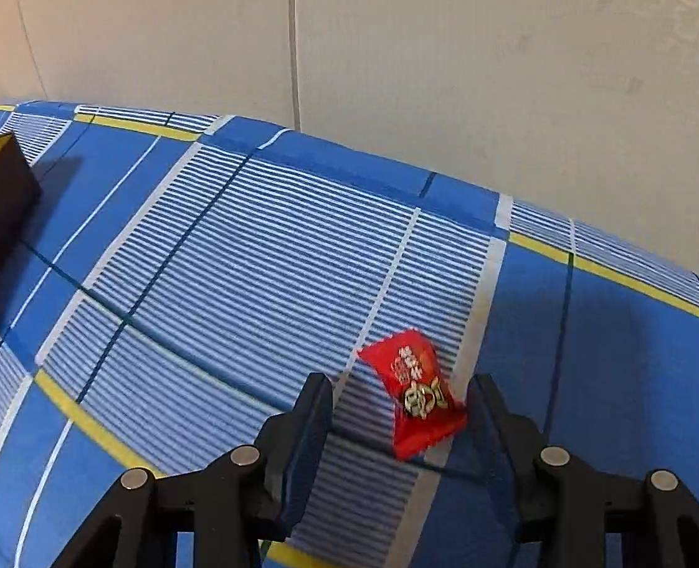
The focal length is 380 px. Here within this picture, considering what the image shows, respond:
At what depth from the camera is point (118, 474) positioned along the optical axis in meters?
0.110

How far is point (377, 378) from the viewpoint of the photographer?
0.133m

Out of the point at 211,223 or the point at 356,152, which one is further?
the point at 356,152

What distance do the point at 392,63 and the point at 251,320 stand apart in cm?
15.7

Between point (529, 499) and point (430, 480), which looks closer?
point (529, 499)

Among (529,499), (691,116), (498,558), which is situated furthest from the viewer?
(691,116)

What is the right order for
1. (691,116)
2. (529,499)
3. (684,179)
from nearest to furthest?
(529,499) < (691,116) < (684,179)

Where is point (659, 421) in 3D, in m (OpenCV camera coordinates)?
(0.127, 0.060, 0.114)

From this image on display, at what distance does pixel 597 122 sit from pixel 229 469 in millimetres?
223

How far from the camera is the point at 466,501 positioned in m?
0.107

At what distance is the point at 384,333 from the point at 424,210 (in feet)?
0.218

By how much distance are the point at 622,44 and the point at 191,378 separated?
243mm

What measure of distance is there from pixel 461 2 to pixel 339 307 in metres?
0.159

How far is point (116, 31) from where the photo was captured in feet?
0.745

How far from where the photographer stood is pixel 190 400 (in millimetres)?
128

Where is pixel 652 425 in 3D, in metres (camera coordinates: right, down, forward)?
(0.123, 0.060, 0.113)

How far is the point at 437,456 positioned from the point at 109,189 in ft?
0.727

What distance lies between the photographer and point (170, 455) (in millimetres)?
116

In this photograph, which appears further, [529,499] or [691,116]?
[691,116]

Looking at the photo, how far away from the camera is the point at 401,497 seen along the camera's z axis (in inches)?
4.31

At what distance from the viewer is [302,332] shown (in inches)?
5.65

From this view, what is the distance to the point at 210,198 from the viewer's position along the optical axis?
0.181 meters

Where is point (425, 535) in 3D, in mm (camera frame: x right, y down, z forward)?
(22, 81, 102)
